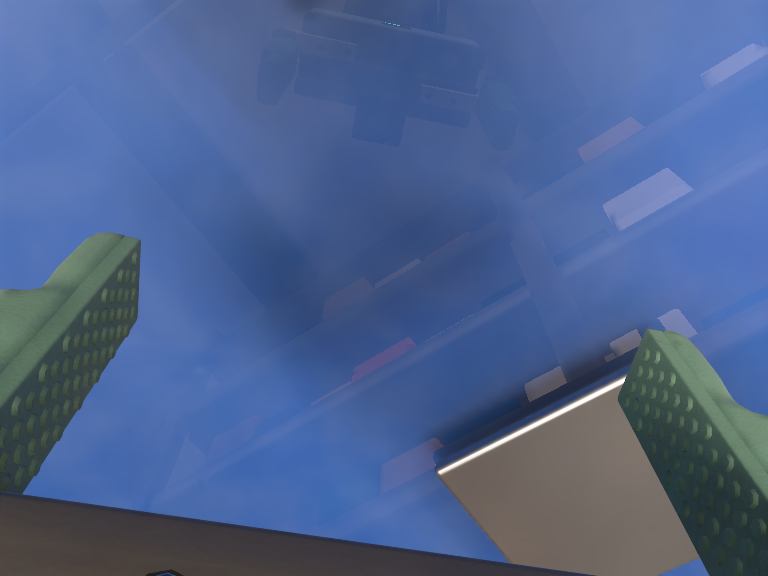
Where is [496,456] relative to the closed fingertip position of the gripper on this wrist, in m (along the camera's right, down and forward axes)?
(0.047, 0.065, 0.144)

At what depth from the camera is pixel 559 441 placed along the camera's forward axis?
293 millimetres

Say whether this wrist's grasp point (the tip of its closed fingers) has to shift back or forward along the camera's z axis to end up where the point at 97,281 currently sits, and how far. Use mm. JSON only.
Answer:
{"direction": "back", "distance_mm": 29}

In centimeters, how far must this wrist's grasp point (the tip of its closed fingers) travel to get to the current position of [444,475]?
16.9

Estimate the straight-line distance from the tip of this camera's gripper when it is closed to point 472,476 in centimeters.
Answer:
17.1

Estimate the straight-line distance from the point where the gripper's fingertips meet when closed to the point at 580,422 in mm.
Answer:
165

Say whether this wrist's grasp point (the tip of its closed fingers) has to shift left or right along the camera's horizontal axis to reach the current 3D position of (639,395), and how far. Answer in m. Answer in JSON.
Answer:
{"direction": "right", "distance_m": 0.054}

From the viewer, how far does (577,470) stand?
0.300 m

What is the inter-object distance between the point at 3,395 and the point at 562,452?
247mm

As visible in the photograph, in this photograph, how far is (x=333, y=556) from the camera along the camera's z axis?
0.062 meters

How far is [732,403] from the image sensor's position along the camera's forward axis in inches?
5.04

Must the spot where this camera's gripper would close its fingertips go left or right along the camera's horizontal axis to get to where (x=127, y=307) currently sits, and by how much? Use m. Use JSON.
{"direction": "left", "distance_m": 0.054}

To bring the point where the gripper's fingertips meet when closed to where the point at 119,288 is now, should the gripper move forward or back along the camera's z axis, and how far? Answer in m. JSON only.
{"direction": "back", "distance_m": 0.019}

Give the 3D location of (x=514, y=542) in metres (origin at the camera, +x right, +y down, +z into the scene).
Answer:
(0.061, 0.119, 0.320)

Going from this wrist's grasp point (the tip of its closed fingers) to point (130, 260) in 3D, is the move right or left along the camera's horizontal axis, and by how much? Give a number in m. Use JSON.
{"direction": "left", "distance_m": 0.053}

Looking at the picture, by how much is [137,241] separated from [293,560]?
97mm

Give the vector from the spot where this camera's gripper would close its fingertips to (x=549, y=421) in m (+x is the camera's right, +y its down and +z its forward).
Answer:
(0.067, 0.048, 0.136)

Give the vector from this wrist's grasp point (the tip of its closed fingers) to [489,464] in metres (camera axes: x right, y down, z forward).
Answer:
(0.044, 0.069, 0.146)

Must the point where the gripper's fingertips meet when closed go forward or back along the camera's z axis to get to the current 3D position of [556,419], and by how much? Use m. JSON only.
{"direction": "forward", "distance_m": 0.135}

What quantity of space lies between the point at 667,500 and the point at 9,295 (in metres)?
0.288
